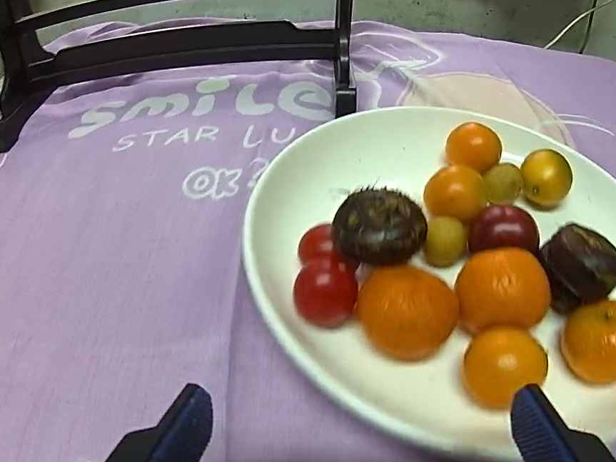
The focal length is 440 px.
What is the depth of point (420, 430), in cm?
14.6
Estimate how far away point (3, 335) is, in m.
0.183
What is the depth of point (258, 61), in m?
0.367
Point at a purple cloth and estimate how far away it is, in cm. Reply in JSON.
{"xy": [32, 301], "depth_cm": 19.9}
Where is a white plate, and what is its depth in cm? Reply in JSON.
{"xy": [421, 404], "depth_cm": 18.1}
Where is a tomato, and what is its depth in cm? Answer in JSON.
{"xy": [325, 288], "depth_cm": 18.6}
